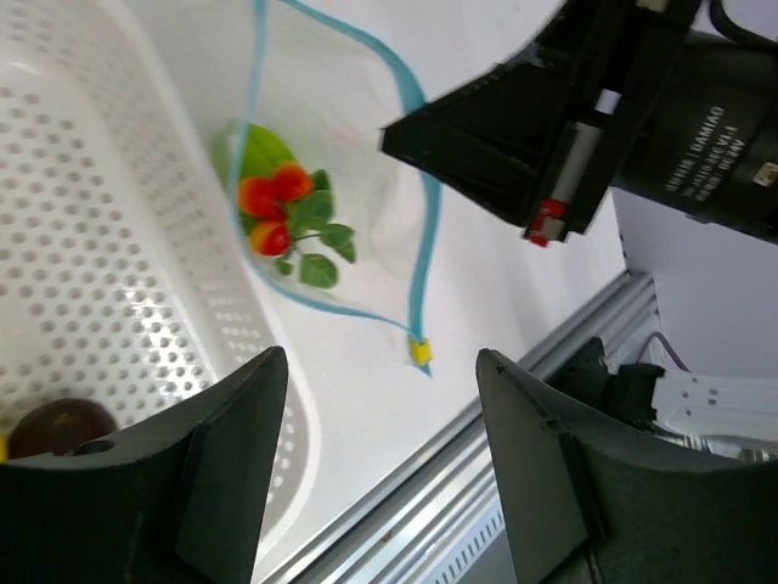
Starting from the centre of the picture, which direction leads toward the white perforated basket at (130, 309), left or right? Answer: Left
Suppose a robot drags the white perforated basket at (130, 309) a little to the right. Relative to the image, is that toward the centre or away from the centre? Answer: Toward the centre
